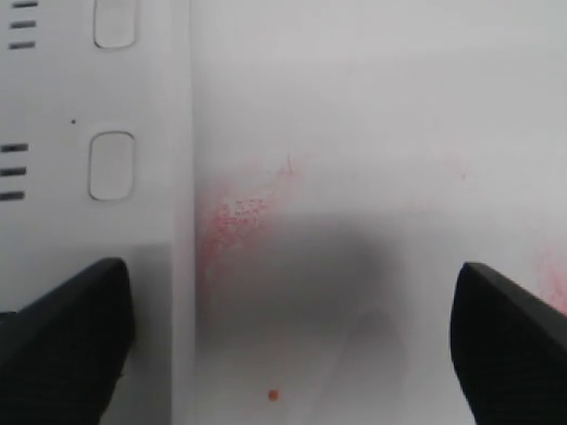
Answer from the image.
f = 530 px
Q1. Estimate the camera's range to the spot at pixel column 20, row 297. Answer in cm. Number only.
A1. 13.0

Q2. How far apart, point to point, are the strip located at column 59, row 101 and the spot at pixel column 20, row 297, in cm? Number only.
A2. 5.0

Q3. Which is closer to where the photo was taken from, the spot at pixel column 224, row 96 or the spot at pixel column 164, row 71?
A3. spot at pixel column 164, row 71

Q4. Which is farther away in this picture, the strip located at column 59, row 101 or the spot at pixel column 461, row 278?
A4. strip located at column 59, row 101

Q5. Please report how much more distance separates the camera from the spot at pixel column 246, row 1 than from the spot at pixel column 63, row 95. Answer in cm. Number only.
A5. 3.6

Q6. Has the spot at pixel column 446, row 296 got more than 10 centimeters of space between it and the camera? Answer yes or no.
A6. yes

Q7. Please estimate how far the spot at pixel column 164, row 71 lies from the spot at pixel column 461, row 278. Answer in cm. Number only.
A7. 9.0

